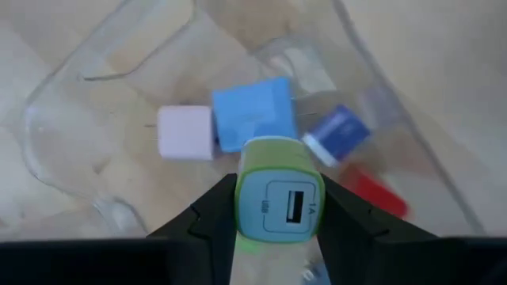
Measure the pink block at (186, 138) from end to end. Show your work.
True size ≈ 4.1 cm
Opposite edges: (186, 105), (186, 159)
Size in the image = 159 - 105 = 54 px
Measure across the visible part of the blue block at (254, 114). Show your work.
True size ≈ 5.6 cm
Opposite edges: (215, 123), (293, 106)
Size in the image = √((293 - 215)² + (123 - 106)²) = 80 px
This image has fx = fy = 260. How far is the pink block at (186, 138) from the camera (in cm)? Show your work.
Distance = focal length × true size / size in the image = 260 × 4.1 / 54 = 19.7 cm
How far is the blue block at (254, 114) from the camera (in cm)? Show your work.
Distance = focal length × true size / size in the image = 260 × 5.6 / 80 = 18.2 cm
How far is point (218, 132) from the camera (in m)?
0.186
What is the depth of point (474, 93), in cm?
16.9
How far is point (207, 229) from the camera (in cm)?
6.2
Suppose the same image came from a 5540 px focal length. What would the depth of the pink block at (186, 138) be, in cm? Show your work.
Distance = focal length × true size / size in the image = 5540 × 4.1 / 54 = 420.6 cm
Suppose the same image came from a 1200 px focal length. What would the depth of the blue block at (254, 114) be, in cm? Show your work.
Distance = focal length × true size / size in the image = 1200 × 5.6 / 80 = 84.0 cm
